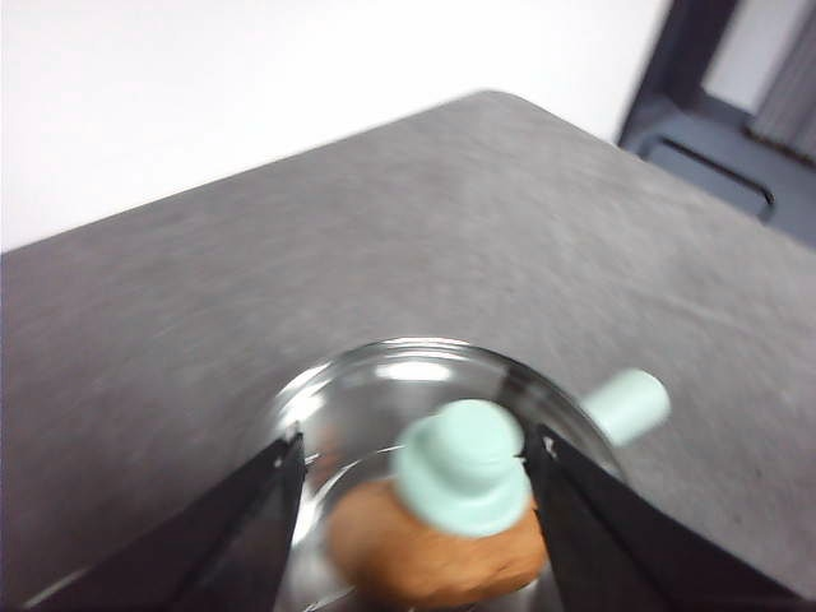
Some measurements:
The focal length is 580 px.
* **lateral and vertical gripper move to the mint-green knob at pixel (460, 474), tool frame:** 1 centimeter right; 5 centimeters down.
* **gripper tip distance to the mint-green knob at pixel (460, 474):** 8 centimeters.
